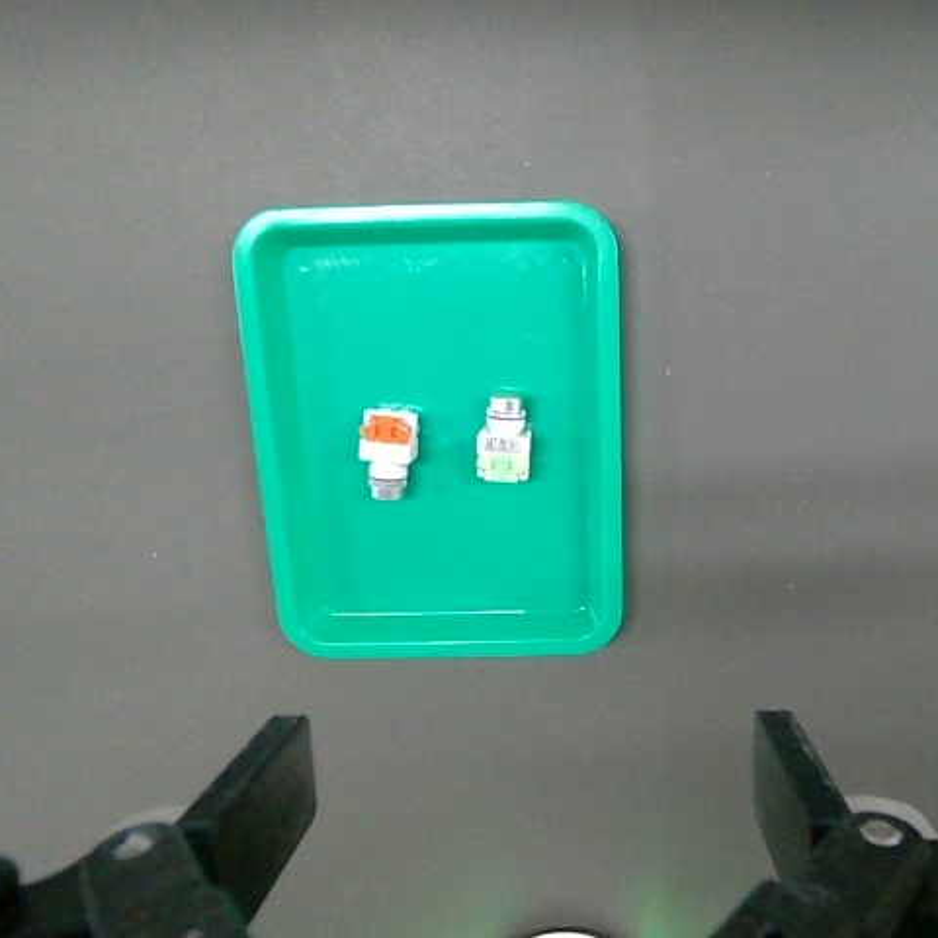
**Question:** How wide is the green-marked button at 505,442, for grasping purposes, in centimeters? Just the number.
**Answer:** 4

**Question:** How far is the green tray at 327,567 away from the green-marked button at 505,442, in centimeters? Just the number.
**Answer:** 18

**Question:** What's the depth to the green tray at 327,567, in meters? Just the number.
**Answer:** 0.59

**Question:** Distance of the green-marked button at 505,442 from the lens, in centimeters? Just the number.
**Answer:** 54

